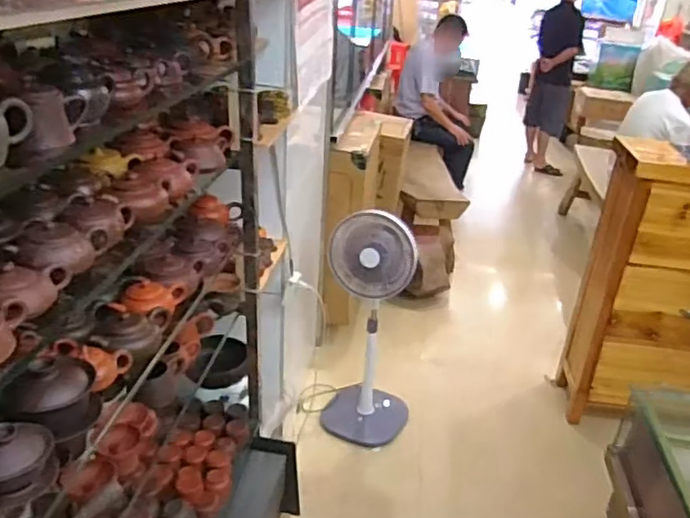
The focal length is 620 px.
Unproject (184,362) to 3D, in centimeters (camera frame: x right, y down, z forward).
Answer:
(-30.5, 20.7, 123.7)

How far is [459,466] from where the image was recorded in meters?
2.040

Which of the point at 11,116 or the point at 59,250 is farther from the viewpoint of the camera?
the point at 59,250

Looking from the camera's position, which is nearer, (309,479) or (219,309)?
(219,309)

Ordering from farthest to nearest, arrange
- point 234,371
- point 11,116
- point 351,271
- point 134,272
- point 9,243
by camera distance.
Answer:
point 351,271
point 234,371
point 134,272
point 9,243
point 11,116

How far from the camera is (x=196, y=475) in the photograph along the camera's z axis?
4.690 ft

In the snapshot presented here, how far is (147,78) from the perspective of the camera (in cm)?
96.1

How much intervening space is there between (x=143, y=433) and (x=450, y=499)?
3.859 ft

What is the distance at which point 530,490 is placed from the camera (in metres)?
1.911

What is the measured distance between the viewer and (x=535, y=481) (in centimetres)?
194.1

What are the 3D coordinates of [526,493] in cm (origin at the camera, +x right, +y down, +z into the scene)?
(59.8, 77.0, 190.4)

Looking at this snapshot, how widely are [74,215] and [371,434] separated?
150.6 cm

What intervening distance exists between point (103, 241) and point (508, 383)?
6.366 feet

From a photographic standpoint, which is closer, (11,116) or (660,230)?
(11,116)

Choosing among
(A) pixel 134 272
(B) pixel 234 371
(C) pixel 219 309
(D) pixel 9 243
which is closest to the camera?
(D) pixel 9 243

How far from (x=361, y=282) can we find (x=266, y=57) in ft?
2.456

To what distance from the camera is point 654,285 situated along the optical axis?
78.11 inches

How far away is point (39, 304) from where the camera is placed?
0.743 meters

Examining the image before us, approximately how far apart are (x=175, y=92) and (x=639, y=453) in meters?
1.021

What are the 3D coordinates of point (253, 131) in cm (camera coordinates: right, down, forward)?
(-18.4, -26.3, 136.1)

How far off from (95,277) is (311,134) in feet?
4.238

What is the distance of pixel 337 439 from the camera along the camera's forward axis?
7.086 feet

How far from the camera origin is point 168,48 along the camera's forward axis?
1080 millimetres
